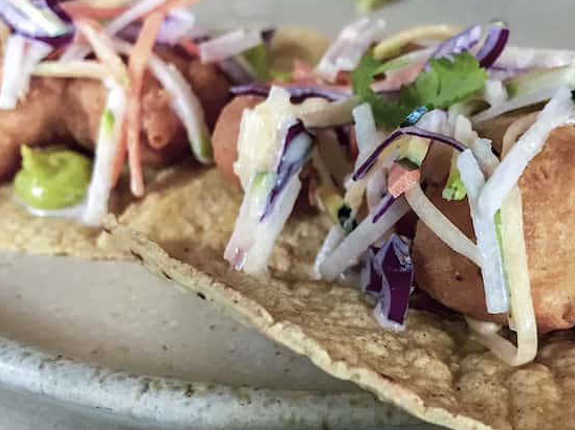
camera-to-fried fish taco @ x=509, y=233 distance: 24.7 cm
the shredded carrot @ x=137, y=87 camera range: 33.1 cm
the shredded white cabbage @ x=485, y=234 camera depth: 24.7 cm
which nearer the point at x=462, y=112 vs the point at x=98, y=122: The point at x=462, y=112
